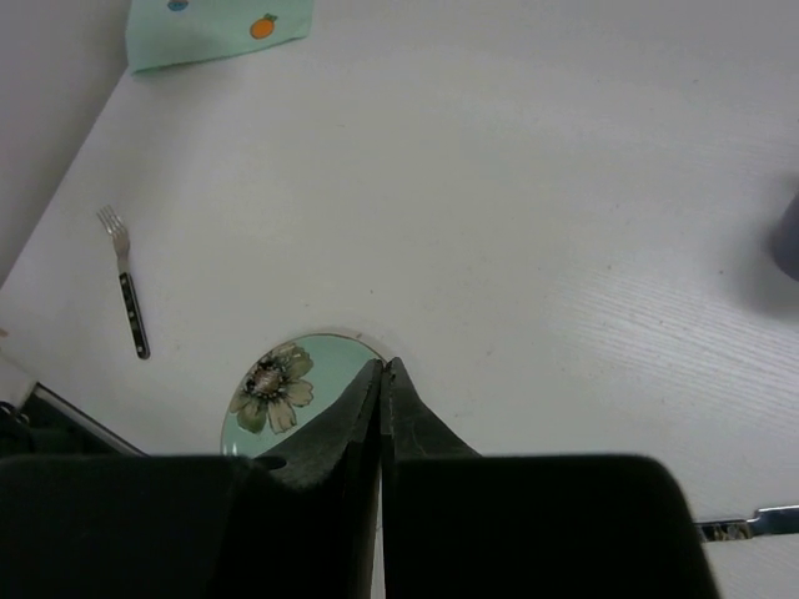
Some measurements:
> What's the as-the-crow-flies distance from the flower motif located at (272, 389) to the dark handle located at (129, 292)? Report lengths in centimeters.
Just about 24.2 centimeters.
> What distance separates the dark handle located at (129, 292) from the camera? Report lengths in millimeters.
586 millimeters or so.
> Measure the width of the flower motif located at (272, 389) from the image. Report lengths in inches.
I'd put it at 2.5 inches.
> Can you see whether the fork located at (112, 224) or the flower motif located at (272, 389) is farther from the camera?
That's the fork.
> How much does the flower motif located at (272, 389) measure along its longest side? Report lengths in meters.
I make the flower motif located at (272, 389) about 0.094 meters.
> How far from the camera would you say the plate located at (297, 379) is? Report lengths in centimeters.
I'd say 48.5 centimeters.
